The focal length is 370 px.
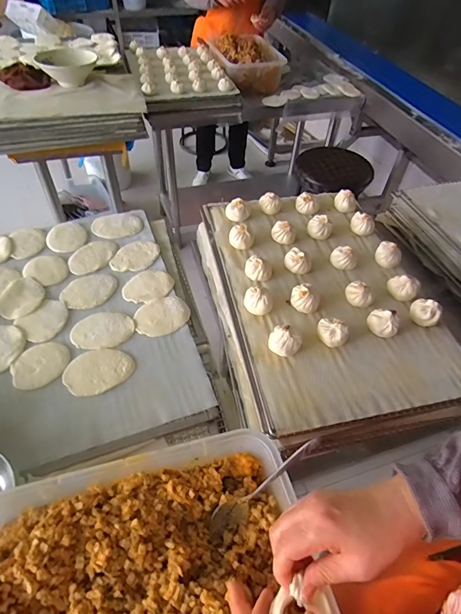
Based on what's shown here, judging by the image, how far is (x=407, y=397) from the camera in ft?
2.077

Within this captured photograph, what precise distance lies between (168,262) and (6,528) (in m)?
0.576

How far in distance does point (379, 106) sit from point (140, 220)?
51.93 inches

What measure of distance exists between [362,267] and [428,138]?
0.943 m

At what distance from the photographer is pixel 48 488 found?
0.454m

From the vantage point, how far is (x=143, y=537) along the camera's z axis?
1.424ft

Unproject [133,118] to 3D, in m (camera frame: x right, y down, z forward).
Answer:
(-0.337, -0.652, 1.300)

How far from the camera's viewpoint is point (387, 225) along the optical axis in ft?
3.568

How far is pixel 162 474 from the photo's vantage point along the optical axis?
0.489 m

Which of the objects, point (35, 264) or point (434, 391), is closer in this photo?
point (434, 391)

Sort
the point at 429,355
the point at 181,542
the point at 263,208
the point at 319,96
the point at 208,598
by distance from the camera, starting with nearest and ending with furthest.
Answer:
the point at 208,598, the point at 181,542, the point at 429,355, the point at 263,208, the point at 319,96

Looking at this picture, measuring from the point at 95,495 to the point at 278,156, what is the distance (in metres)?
2.691

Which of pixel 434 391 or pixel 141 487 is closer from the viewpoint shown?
pixel 141 487

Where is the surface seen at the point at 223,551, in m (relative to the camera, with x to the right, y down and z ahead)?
(-0.008, 0.299, 0.458)

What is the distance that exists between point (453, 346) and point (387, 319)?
137 millimetres

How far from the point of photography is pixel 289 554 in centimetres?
33.1

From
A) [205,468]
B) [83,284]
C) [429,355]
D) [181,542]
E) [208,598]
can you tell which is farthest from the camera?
[83,284]

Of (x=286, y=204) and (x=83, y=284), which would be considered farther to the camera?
(x=286, y=204)

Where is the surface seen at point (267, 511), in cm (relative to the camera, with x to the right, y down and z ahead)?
(4.7, 26.0, 47.5)

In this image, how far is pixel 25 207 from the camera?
2.379 metres

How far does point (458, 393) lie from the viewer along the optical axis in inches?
25.12

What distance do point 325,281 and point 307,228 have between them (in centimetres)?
14.4

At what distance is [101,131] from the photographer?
4.322 feet
